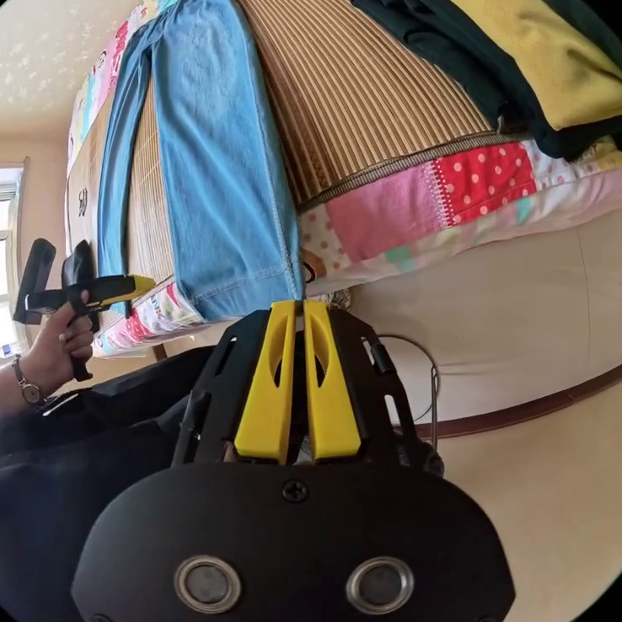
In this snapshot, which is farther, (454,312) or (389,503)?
(454,312)

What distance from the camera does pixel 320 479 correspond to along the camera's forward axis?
0.047 m

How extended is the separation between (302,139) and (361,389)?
0.270 meters

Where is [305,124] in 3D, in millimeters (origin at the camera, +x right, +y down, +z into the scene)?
(-3, -215, 223)

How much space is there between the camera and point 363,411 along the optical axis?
69 millimetres

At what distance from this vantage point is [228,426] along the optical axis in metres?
0.062

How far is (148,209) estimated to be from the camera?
36.3cm

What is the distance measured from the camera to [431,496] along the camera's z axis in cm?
4.3

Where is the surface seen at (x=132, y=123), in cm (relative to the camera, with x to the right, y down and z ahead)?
(-41.5, -44.9, 34.8)

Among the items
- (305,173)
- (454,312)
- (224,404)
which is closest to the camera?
(224,404)

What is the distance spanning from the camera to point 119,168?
1.322ft

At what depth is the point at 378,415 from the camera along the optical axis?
0.223 feet

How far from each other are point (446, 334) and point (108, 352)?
4.037ft

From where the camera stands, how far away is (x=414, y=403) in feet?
2.937

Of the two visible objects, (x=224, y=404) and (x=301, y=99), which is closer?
(x=224, y=404)

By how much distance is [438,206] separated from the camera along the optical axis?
205 mm

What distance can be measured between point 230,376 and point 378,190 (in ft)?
0.716

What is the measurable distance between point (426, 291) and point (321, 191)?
0.684m

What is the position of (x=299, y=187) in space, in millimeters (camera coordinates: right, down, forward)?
(-11, -138, 243)

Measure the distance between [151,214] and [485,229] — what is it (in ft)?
1.723

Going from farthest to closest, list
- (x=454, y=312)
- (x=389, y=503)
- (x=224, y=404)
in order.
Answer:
(x=454, y=312) > (x=224, y=404) > (x=389, y=503)

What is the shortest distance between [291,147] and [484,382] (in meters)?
0.981
